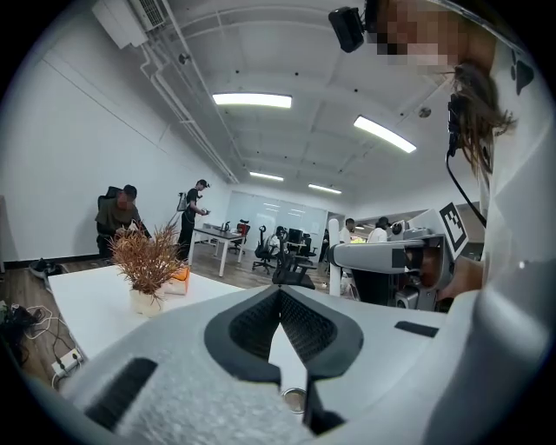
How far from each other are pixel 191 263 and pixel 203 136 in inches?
111.04

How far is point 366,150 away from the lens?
3097 mm

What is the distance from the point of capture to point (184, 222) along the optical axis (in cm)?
227.4

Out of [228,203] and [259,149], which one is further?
[228,203]

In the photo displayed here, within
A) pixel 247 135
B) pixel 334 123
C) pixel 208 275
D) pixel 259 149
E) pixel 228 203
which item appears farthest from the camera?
pixel 228 203

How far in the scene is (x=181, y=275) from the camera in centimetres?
41.6

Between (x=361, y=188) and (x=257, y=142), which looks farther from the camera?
(x=361, y=188)

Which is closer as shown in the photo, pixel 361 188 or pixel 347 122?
pixel 347 122

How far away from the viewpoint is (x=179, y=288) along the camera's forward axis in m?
0.395

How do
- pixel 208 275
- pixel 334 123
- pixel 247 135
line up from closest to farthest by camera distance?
pixel 208 275, pixel 334 123, pixel 247 135

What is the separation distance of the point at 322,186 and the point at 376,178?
7.038 ft

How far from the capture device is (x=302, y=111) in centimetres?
243.7

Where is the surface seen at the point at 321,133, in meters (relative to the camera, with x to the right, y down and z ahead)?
(1.168, -2.353, 3.006)

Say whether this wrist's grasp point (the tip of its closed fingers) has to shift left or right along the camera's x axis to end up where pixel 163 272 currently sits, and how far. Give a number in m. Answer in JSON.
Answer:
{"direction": "left", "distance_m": 0.327}

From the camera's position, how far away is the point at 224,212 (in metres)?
5.764

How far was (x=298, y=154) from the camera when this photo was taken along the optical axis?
4.231 meters

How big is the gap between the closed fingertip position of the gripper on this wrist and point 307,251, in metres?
5.062

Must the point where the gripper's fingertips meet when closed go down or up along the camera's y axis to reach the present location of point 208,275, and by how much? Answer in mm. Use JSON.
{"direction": "down", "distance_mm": 964}

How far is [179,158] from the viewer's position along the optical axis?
2501mm

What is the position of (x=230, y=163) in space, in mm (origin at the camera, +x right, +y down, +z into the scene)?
(-1869, -2310, 4802)

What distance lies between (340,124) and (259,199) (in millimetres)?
3964

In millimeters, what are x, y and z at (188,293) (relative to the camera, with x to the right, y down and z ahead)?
(-364, 290, 434)

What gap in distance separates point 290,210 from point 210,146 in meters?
3.733

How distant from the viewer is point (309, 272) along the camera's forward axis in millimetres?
3842

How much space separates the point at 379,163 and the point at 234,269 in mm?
5202

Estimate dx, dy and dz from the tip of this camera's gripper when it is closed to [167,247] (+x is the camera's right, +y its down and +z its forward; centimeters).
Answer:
(-30.1, 1.4, 17.5)

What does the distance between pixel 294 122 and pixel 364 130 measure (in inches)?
67.89
